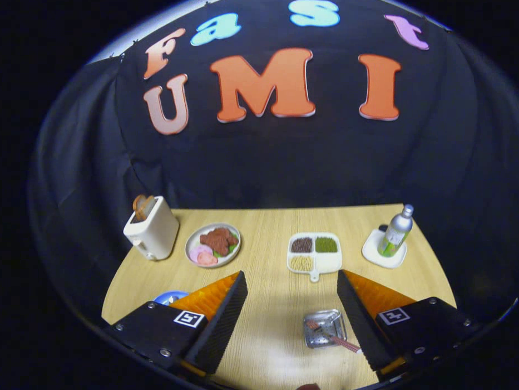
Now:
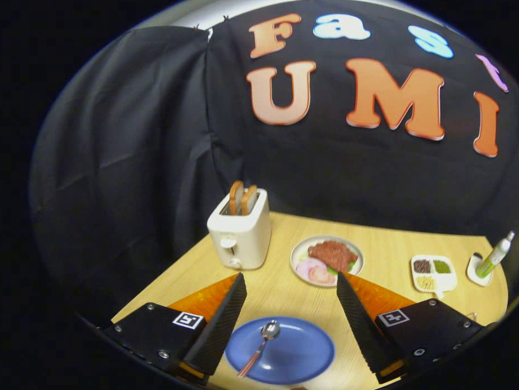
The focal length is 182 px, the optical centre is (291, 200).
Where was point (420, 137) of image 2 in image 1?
[290, 117]
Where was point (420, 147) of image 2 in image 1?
[293, 126]
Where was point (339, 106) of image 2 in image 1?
[211, 107]
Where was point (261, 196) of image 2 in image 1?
[158, 202]
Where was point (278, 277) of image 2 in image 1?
[180, 263]
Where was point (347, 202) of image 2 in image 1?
[241, 190]
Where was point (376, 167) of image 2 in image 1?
[254, 155]
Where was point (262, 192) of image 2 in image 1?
[160, 198]
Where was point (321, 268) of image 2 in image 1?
[207, 252]
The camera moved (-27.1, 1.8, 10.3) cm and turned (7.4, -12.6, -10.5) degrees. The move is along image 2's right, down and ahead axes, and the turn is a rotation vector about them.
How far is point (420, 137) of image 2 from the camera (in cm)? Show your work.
Match in image 1: (290, 117)
Lens distortion: too large to triangulate
Estimated depth ~ 47.5 cm
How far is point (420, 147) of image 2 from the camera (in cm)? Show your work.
Match in image 1: (293, 126)
Lens distortion: too large to triangulate
Estimated depth ~ 49.4 cm
